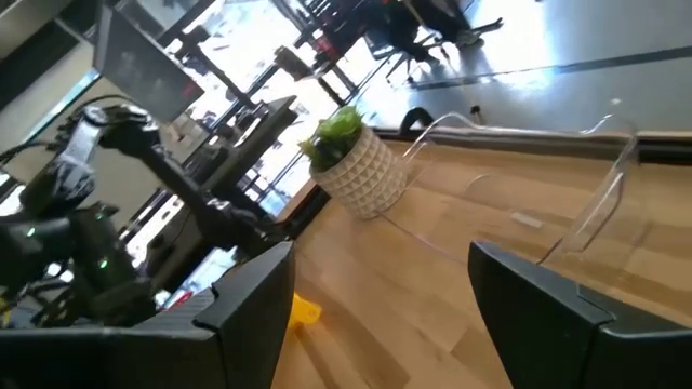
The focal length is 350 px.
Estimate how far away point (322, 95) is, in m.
2.843
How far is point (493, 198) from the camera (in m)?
0.464
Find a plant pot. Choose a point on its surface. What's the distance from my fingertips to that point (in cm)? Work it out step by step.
Where the fingertips would meet: at (386, 254), depth ≈ 10.9 cm
Plant pot: at (363, 182), depth ≈ 57.3 cm
Ahead = object depth − fingertip depth = 57.3 − 10.9 = 46.4 cm
Right of the fingertips ≈ 0.8 cm
Down from the fingertips ≈ -3.9 cm
Straight-line distance = √(ahead² + right² + down²) = √(46.4² + 0.8² + (-3.9)²) = 46.6 cm
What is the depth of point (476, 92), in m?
2.480
